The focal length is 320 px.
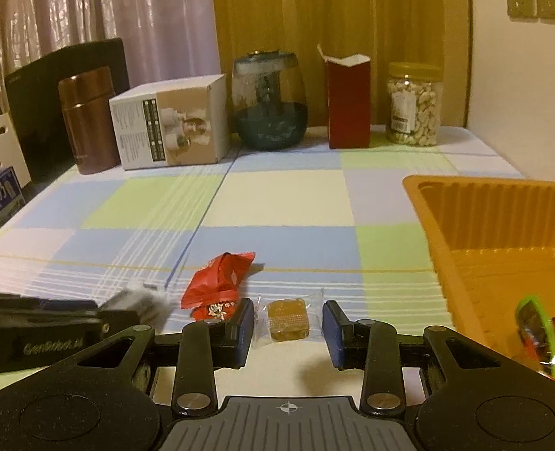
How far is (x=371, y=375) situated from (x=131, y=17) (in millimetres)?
1723

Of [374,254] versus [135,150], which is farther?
[135,150]

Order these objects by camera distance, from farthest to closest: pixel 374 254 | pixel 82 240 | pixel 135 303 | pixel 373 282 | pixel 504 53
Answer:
pixel 504 53 → pixel 82 240 → pixel 374 254 → pixel 373 282 → pixel 135 303

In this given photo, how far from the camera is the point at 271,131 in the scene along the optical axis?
509 mm

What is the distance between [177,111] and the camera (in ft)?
1.562

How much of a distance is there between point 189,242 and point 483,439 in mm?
327

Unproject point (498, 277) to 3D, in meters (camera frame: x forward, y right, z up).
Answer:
(0.236, 0.194, -0.046)

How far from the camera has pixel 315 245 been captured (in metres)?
0.310

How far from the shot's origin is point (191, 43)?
1.293 meters

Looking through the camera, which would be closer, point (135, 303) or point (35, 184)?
point (135, 303)

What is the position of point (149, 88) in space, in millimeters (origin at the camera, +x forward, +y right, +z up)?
(508, -228, 242)

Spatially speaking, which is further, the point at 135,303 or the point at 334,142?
the point at 334,142

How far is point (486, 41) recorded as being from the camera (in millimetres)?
442

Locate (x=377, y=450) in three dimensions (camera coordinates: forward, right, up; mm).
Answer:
(43, 16, -38)

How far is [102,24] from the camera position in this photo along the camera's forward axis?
120.3 cm

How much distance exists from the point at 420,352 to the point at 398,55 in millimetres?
614

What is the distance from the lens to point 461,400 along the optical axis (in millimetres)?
51

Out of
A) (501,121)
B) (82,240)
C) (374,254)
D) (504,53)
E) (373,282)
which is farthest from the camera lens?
(501,121)

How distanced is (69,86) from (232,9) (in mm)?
336

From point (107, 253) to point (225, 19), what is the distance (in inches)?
18.72

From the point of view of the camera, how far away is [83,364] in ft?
0.216

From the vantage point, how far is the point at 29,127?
739 mm

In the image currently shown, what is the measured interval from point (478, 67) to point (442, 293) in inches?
20.62
